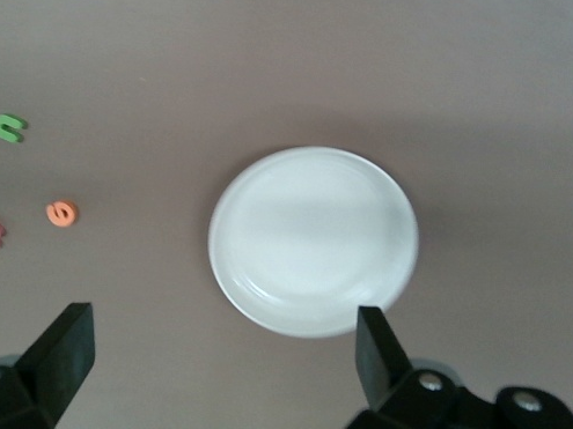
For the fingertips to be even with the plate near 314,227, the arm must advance 10.9 inches.
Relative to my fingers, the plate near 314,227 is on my right.
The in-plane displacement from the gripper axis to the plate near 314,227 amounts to 2.7 inches to the right and 1.8 inches down.
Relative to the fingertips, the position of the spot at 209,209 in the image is higher.
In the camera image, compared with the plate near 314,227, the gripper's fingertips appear lower.
